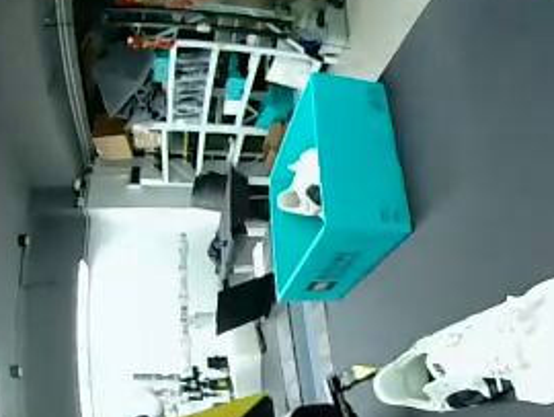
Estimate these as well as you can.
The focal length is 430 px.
### How far is pixel <483, 66> from where the picture was taken?
0.47 metres

### In the actual world, pixel <212, 387> is how far from pixel <122, 311>?
3.39 metres

### Between pixel <122, 311> and pixel <347, 23>, which is nearer the lens?
pixel <347, 23>

